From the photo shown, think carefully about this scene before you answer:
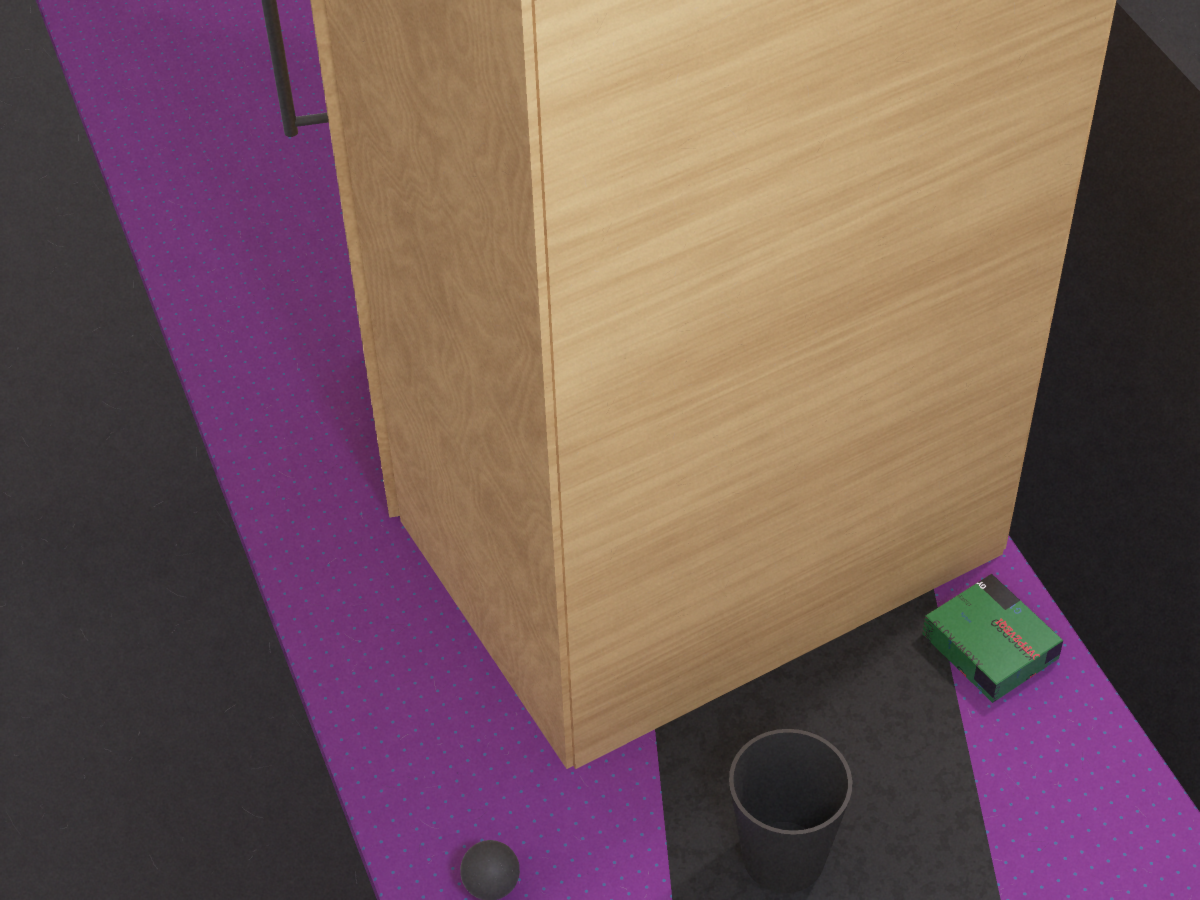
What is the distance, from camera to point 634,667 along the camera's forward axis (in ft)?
5.066

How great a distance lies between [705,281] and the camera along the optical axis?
50.54 inches

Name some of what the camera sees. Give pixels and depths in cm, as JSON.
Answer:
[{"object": "ball", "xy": [490, 870], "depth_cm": 149.9}]

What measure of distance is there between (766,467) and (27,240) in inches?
74.79

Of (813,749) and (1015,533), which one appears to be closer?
(813,749)

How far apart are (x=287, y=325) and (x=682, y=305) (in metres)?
0.709

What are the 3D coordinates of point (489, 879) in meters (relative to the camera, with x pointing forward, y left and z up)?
(1.498, 0.078, -0.304)

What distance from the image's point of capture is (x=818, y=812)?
5.031ft

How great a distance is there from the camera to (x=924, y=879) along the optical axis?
1.531 m

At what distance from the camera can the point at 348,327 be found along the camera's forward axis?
1.910 metres

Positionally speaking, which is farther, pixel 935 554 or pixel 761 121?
pixel 935 554

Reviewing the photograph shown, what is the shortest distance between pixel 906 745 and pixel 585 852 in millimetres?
259

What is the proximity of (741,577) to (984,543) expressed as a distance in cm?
26.1

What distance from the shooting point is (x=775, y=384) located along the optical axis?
1.395 m

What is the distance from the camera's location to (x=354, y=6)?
51.54 inches

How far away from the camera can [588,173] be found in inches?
45.90

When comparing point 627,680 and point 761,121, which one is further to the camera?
point 627,680

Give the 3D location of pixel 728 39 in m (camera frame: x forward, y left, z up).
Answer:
(1.152, -0.070, 0.224)
